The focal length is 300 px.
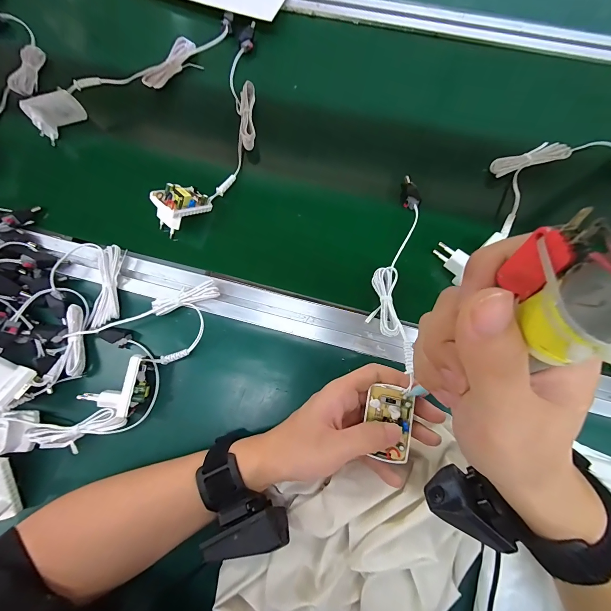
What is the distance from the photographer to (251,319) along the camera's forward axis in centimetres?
33.7

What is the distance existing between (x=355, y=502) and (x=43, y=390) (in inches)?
12.99

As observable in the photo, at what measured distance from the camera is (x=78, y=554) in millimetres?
227

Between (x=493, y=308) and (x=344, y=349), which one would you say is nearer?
(x=493, y=308)

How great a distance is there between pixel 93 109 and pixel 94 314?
0.942ft

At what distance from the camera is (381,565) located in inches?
9.32

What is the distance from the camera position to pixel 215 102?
1.531ft

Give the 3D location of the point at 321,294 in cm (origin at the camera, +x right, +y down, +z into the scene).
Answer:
(2.8, -1.9, 54.3)

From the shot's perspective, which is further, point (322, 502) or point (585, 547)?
point (322, 502)

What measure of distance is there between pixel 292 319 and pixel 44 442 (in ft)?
0.89

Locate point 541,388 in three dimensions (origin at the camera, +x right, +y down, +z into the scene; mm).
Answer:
(96, 34, 123)

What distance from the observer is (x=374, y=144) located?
1.586 ft

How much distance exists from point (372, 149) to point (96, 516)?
556 mm

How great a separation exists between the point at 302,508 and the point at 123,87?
53.8cm

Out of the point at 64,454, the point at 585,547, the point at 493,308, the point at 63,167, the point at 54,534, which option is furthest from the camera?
the point at 63,167

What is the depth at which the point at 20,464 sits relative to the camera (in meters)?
0.29

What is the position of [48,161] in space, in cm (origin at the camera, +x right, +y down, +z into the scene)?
(-36.4, -20.4, 42.9)

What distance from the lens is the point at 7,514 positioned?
28.5 cm

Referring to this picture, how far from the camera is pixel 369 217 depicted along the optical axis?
1.714 feet

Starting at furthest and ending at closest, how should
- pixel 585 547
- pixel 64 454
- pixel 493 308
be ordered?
pixel 64 454, pixel 585 547, pixel 493 308

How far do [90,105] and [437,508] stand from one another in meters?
0.58

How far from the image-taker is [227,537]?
243mm
